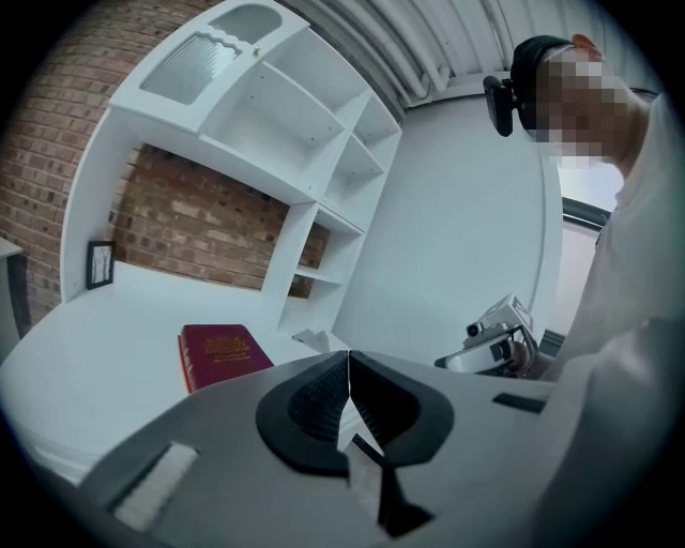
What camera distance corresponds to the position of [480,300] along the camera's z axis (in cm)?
66.3

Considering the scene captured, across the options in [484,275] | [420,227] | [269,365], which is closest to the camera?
[269,365]

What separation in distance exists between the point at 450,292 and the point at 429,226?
1.254 ft

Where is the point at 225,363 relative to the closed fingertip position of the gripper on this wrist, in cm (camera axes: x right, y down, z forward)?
(-23.1, 11.5, 12.8)

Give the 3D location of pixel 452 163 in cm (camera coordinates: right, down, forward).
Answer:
(67.0, -68.9, 79.2)

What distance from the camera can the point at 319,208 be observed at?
548mm

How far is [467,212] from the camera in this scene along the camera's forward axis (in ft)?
2.421

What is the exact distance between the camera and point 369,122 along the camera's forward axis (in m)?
0.714

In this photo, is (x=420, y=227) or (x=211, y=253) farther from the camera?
(x=420, y=227)

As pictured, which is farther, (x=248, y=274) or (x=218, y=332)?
(x=248, y=274)

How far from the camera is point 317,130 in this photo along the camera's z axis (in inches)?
21.53

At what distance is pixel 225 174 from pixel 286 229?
362mm

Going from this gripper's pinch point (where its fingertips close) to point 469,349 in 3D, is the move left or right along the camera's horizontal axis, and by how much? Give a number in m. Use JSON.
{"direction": "right", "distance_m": 0.123}

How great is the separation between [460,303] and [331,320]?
65.2 centimetres

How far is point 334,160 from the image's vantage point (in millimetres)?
525

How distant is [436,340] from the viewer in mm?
735

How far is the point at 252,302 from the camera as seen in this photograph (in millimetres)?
644

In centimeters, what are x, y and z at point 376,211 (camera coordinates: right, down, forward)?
(19.9, -39.5, 99.2)

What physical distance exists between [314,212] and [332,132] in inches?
14.51

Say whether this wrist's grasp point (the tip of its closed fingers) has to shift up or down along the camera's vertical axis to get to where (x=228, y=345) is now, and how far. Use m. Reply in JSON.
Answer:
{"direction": "down", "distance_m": 0.103}

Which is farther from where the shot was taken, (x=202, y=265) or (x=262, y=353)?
(x=202, y=265)

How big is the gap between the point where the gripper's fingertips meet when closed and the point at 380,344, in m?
0.865

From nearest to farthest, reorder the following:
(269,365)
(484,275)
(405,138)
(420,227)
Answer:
(269,365)
(484,275)
(420,227)
(405,138)

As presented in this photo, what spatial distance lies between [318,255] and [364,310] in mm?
430

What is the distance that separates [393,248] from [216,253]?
90.7cm

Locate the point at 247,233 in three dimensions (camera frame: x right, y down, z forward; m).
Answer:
(-0.446, -0.180, 0.669)

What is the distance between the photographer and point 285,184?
46.1cm
